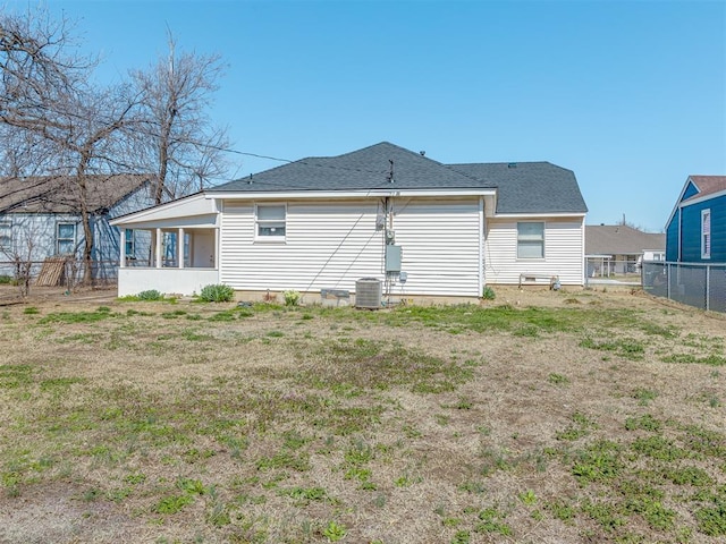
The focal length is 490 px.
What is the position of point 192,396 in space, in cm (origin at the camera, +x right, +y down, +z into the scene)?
(-157, 114, 449)

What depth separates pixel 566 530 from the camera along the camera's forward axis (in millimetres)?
2377

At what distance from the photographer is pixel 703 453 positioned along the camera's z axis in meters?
3.26

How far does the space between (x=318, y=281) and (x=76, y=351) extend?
6847mm

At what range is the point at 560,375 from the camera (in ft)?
17.6

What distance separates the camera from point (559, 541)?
229cm

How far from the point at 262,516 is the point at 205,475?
617mm

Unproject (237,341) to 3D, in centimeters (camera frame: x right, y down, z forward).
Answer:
(-188, 105, 733)

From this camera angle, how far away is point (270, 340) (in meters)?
7.41

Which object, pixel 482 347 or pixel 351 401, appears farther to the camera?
pixel 482 347

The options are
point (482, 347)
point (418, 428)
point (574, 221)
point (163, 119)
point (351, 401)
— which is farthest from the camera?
point (163, 119)

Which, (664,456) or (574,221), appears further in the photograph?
(574,221)

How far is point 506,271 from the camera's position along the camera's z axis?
18.2 meters

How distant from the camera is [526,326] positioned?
8.85 meters

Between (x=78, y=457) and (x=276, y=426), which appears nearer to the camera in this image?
(x=78, y=457)

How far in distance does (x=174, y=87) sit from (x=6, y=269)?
35.9ft

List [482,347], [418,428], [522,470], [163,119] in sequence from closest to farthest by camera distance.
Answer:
[522,470] < [418,428] < [482,347] < [163,119]

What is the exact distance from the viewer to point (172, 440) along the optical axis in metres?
3.44

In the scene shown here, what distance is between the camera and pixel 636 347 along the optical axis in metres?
6.90

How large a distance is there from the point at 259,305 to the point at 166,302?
2.95 metres

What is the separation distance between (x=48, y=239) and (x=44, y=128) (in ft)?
24.2

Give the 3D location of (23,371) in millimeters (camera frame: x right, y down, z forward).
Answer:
(-3766, 1100, 5418)

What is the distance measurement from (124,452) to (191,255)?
16.4m
